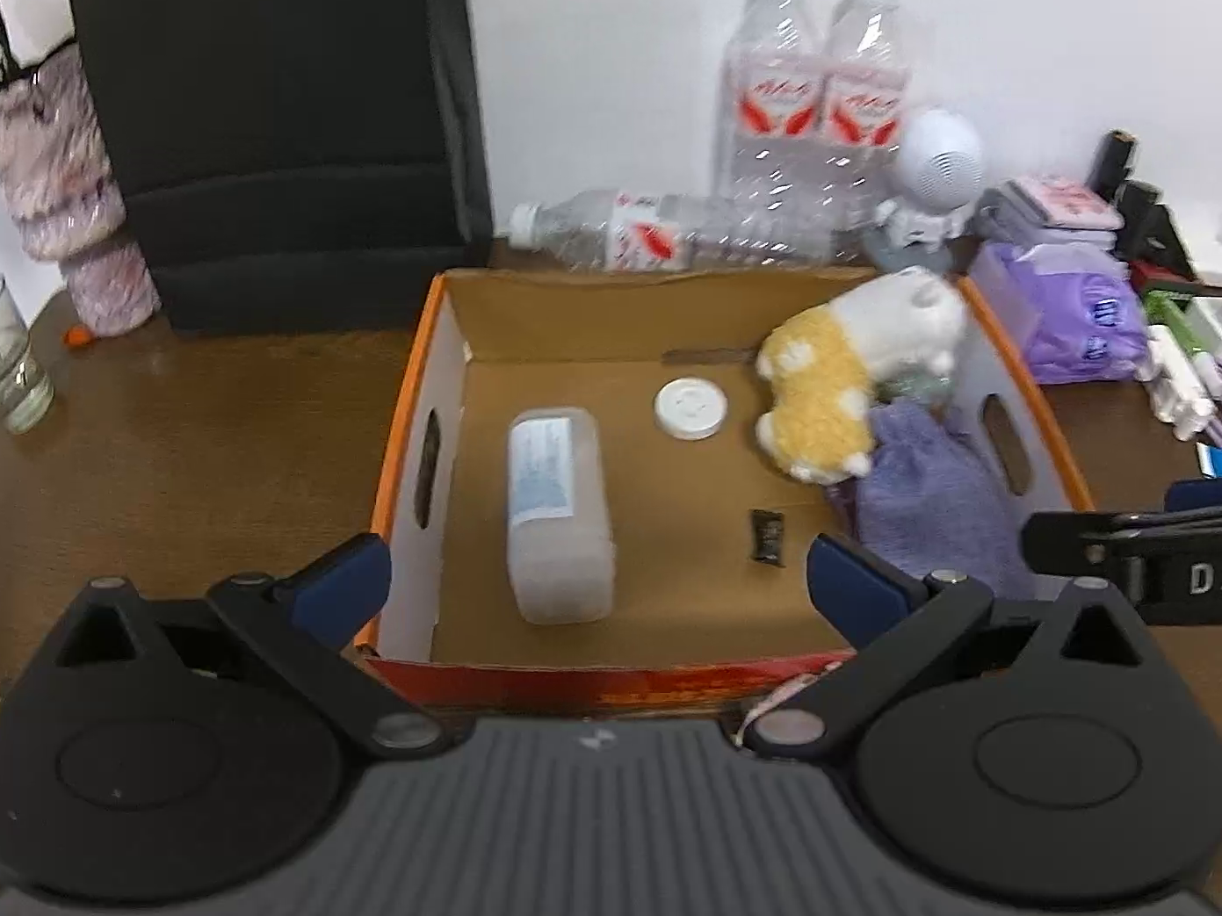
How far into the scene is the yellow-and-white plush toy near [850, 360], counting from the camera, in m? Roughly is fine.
Roughly 0.33 m from the viewpoint.
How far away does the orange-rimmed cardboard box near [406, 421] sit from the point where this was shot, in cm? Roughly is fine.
About 30 cm.
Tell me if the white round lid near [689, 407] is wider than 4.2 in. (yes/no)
no
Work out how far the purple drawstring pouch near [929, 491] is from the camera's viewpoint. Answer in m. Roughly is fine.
Looks like 0.29 m.
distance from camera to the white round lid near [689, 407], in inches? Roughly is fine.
I'd estimate 15 in.
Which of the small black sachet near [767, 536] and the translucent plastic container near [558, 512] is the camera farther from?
Probably the small black sachet.
